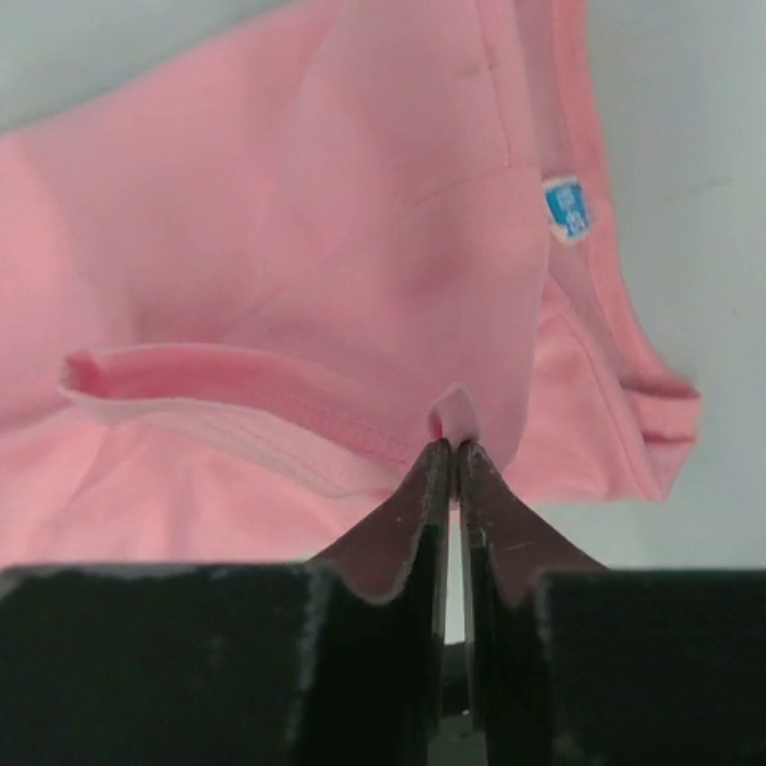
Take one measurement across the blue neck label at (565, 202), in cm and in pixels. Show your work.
Real size ≈ 2.4 cm
Opposite edges: (560, 178), (575, 241)
Apparent size = √((575 − 560)² + (241 − 178)²) = 65 px
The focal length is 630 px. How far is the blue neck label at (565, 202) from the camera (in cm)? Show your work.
Distance = focal length × real size / apparent size = 630 × 2.4 / 65 = 23.3 cm
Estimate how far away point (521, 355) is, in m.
0.219
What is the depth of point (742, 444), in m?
0.263
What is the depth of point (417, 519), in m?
0.097
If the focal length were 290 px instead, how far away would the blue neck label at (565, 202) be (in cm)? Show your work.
Distance = focal length × real size / apparent size = 290 × 2.4 / 65 = 10.7 cm
